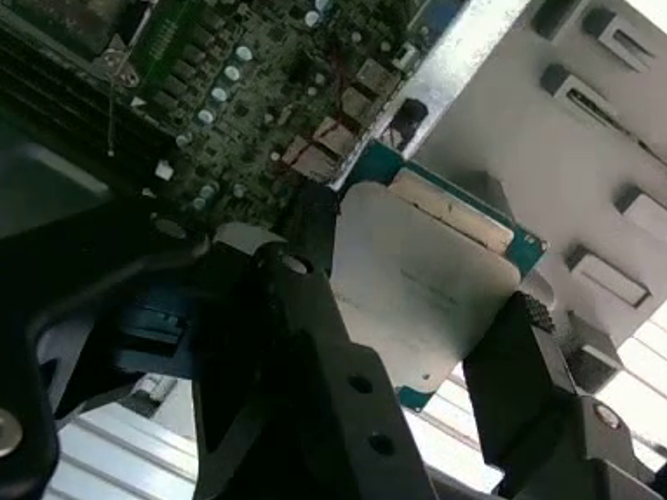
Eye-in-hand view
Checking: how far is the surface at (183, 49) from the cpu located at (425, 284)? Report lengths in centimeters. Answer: Approximately 27.5 centimeters.
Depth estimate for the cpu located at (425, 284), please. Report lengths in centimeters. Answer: 14.9 centimeters from the camera.
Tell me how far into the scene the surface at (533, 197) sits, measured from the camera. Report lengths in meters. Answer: It's roughly 0.420 meters from the lens.
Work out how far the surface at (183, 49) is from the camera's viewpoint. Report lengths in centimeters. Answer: 37.9 centimeters.
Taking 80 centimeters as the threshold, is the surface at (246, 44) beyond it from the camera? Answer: no
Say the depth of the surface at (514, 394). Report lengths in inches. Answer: I'd say 5.3 inches.
